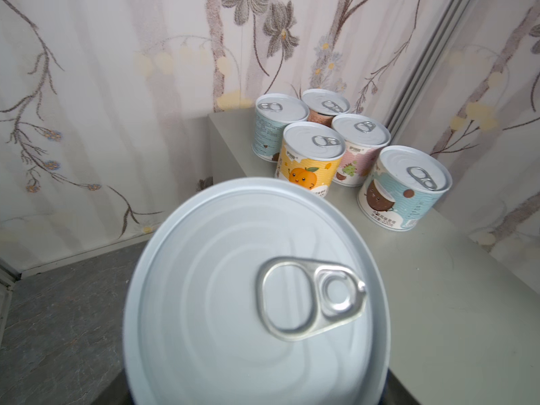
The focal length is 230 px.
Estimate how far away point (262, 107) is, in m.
0.304
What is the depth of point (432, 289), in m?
0.221
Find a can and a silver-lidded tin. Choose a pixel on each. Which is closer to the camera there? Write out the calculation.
Can: pixel (407, 182), depth ≈ 23.1 cm
Silver-lidded tin: pixel (281, 110), depth ≈ 30.4 cm
Compare the depths: 23.1 < 30.4
Closer: can
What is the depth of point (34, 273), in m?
0.556
